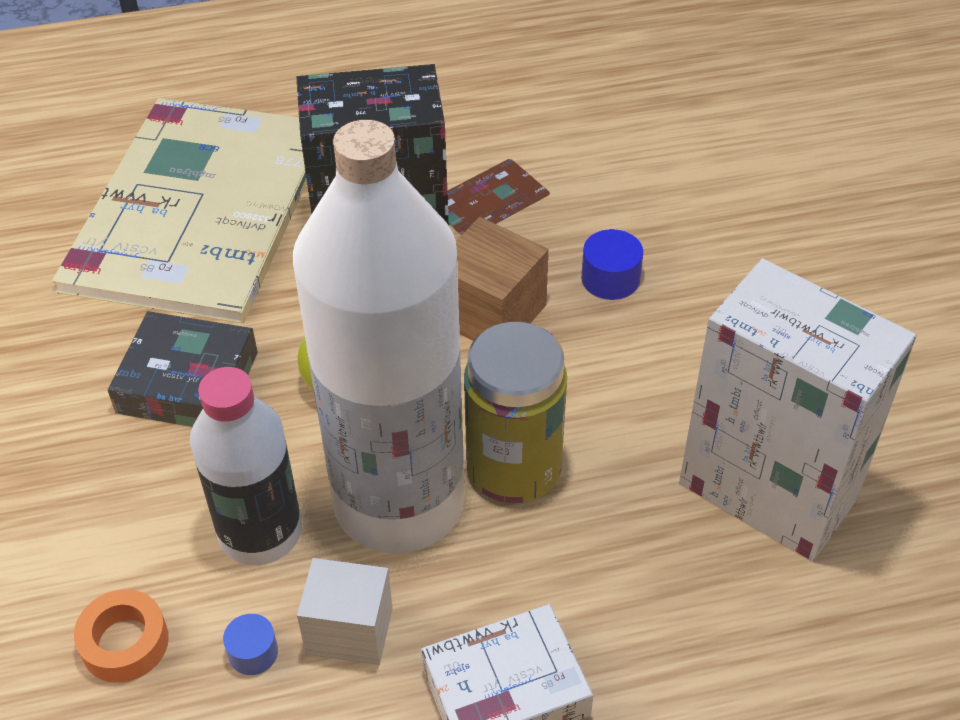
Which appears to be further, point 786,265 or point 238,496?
point 786,265

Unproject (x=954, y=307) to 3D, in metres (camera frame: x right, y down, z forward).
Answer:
(0.354, -0.039, 1.008)

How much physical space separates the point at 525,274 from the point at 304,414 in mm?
184

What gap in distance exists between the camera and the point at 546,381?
0.813 m

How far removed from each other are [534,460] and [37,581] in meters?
0.327

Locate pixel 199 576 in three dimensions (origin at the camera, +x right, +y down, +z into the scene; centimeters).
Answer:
(-18.0, 13.9, 86.5)

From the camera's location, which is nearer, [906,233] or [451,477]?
[451,477]

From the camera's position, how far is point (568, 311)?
1009 millimetres

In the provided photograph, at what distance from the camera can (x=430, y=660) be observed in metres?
0.795

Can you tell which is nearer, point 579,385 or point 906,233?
point 579,385

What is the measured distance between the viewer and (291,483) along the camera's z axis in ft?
2.765

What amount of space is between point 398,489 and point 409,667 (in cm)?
10.9

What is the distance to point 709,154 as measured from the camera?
112.0 cm

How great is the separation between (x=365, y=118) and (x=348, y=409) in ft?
0.790

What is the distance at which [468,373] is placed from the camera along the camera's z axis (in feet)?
2.725

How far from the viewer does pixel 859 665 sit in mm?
821

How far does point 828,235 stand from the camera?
105.8 cm
